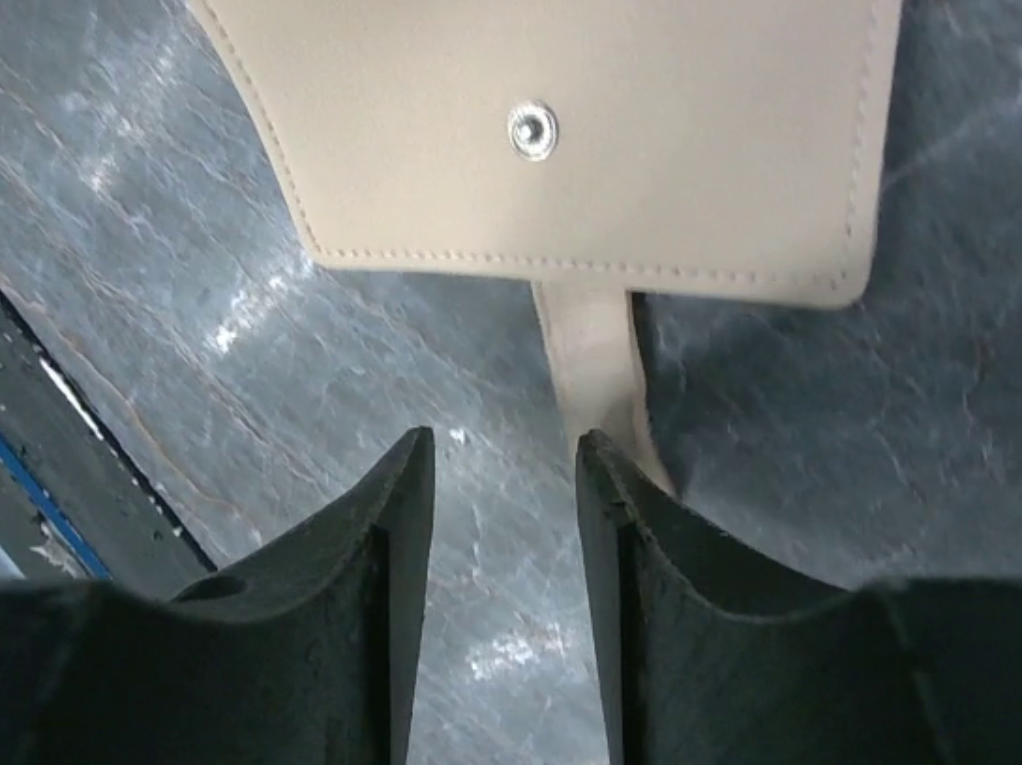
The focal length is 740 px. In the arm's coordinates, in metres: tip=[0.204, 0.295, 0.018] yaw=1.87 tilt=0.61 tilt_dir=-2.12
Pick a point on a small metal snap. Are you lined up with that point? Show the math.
Small metal snap: pixel (531, 120)
Spot straight below the gripper: (527, 416)
Error right in the image ≈ 0.008 m
Error up in the image ≈ 0.063 m
Image right, in the arm's axes = (cos(yaw), sin(yaw)) = (cos(1.87), sin(1.87)) = (-0.295, 0.956)
Image up, in the arm's axes = (-sin(yaw), cos(yaw)) = (-0.956, -0.295)
Move = error right × image right + error up × image up = 0.008 × (-0.295, 0.956) + 0.063 × (-0.956, -0.295) = (-0.063, -0.011) m
Target = tip + move = (0.204, 0.295) + (-0.063, -0.011) = (0.141, 0.284) m
Length of the move = √((-0.063)² + (-0.011)²) = 0.064 m
Lined up (within 0.02 m)? 0.064 ≥ 0.02, so no
